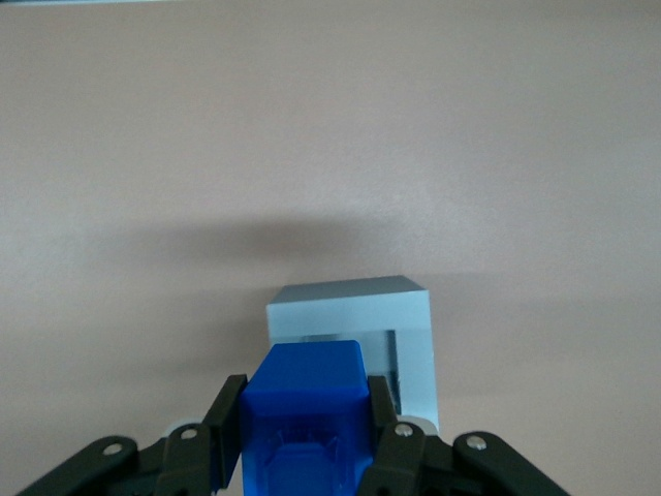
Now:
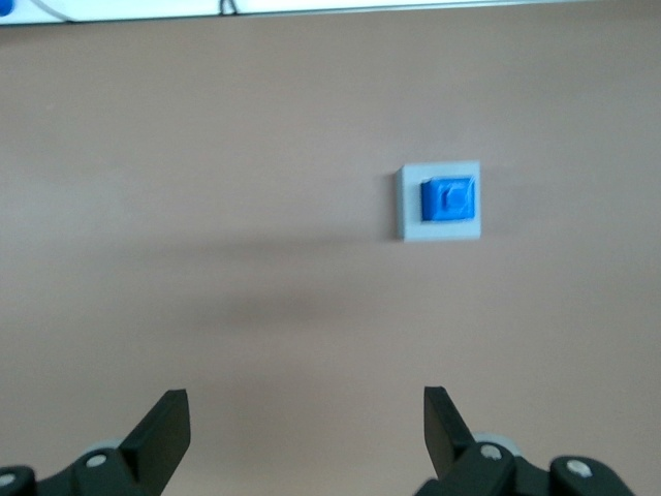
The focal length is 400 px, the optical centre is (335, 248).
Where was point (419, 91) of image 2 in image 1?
[319, 144]
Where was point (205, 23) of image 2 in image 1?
out of view
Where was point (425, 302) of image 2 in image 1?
out of view
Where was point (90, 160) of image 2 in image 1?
out of view
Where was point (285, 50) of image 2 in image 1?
[70, 72]
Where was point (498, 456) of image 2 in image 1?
on the gripper
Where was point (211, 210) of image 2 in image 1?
out of view
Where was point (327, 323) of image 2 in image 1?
out of view
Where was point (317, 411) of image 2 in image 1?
out of view
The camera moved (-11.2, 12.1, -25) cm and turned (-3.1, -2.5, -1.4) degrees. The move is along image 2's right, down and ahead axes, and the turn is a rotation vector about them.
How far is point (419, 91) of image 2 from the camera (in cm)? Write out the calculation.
In image 1: (319, 144)
Lens distortion: small
Corrected for the turn = (319, 144) rotated by (3.1, 2.5, 1.4) degrees = (339, 120)
Disparity in x = 339 - 419 = -80 px
Pixels from centre = 339 - 335 = 4 px
Depth = (focal length * move right - pixels from centre * move ahead) / disparity = (400 * (-11.2) - 4 * (-25)) / (-80) = (-4480 - (-100)) / (-80) = -4380 / (-80) = 54.8 cm
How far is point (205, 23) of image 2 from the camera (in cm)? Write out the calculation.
In image 1: out of view, so can't triangulate
Depth ~ 54.5 cm
